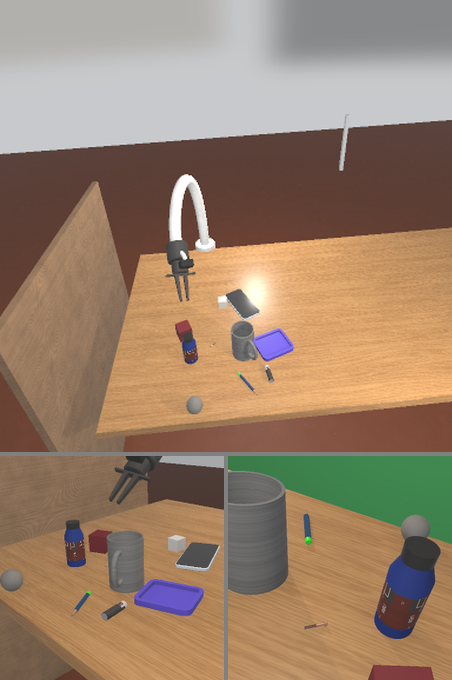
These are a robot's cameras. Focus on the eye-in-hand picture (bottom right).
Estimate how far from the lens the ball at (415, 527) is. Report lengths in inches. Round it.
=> around 14 in
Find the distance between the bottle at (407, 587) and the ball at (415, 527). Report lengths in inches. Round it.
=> around 7 in
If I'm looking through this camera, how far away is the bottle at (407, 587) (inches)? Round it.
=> around 8 in
